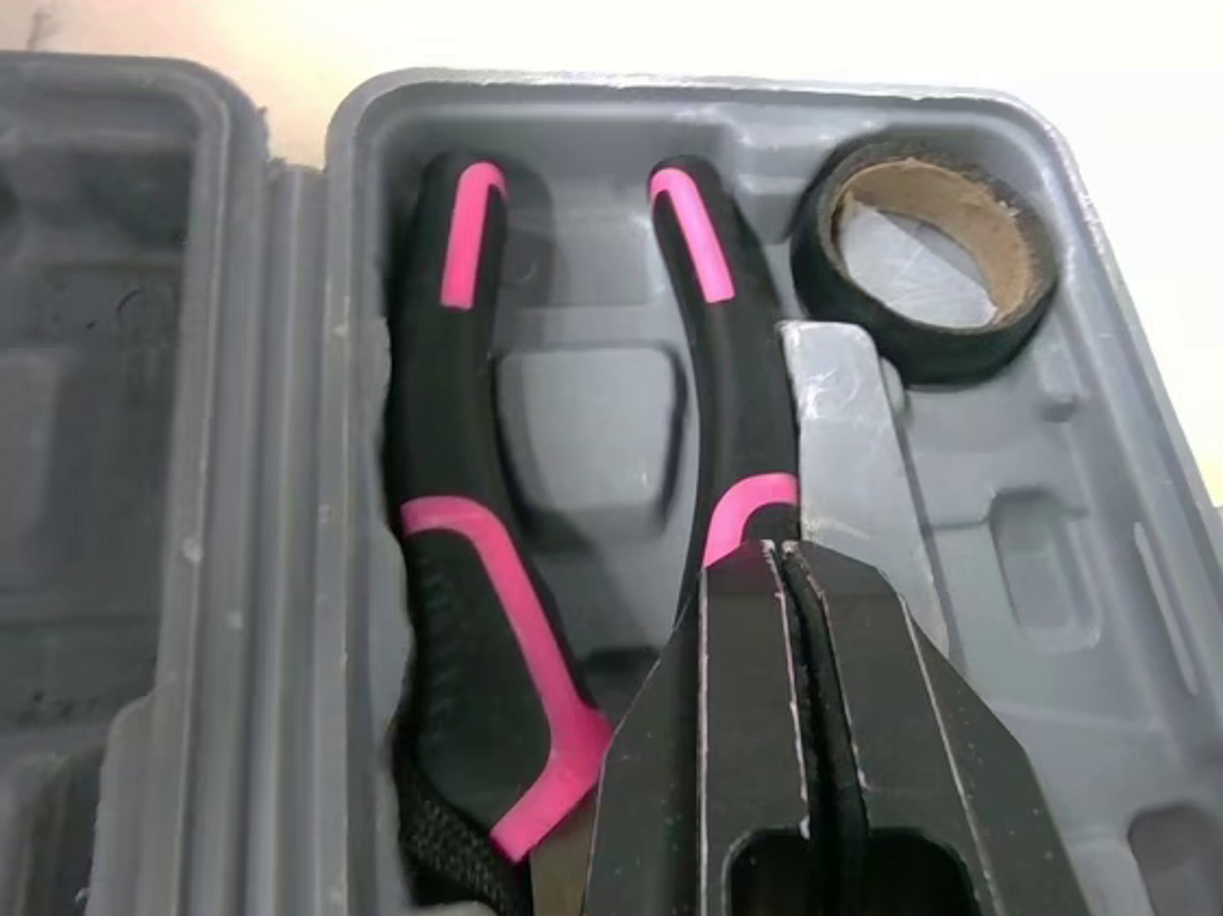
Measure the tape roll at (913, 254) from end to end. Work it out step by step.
Real size ~ 4.0 cm
Endpoints: (812, 185), (1030, 334)
Apparent size = sqrt((1030 - 812)**2 + (334 - 185)**2) = 264 px
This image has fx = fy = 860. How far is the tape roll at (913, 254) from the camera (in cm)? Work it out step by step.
Distance from the camera = focal length * real size / apparent size = 860 * 4.0 / 264 = 13.0 cm
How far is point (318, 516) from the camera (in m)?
0.09
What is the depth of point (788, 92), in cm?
12.8
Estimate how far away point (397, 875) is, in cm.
8.1
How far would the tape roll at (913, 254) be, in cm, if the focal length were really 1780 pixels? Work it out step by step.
Distance from the camera = focal length * real size / apparent size = 1780 * 4.0 / 264 = 27.0 cm
